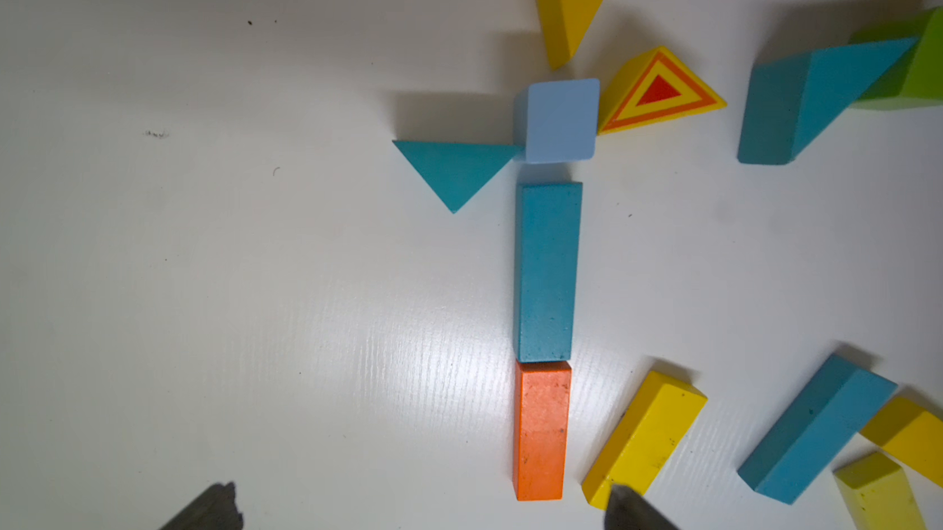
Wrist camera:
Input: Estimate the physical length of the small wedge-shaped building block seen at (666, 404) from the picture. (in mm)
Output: 93 millimetres
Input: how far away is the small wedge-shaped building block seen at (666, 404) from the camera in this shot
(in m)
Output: 0.217 metres
